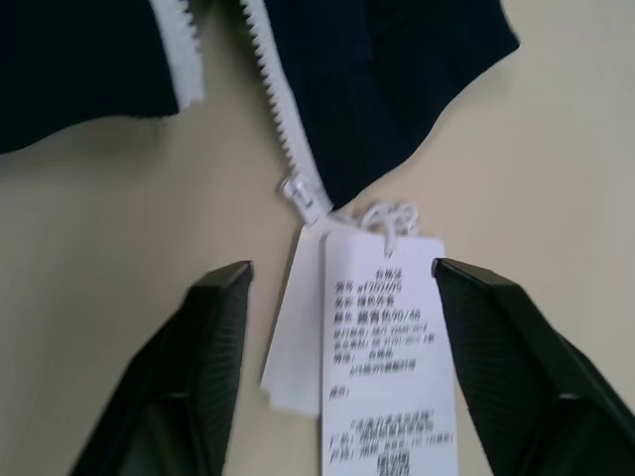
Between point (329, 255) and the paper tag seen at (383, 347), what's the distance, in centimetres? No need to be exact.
about 4 centimetres
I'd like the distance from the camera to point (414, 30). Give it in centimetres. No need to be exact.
about 17 centimetres
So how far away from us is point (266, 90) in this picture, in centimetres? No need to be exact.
about 15 centimetres
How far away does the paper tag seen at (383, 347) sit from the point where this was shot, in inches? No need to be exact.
about 6 inches
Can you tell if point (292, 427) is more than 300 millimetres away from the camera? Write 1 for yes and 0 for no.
0
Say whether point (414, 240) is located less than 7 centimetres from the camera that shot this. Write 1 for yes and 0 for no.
0
